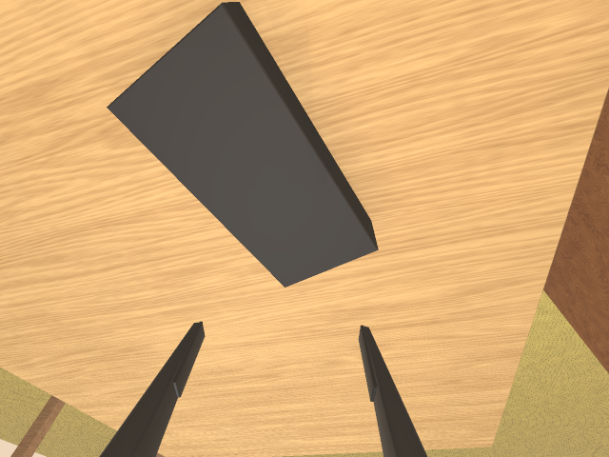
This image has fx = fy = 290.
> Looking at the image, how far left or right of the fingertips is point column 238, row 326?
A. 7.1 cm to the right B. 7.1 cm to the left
B
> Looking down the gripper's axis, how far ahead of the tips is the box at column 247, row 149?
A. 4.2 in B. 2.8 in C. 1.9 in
B
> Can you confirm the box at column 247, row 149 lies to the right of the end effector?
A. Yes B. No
B
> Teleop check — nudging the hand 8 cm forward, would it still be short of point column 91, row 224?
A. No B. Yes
B
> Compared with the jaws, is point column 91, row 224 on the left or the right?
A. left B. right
A
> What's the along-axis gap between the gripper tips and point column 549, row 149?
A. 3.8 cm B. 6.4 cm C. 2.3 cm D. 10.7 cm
D
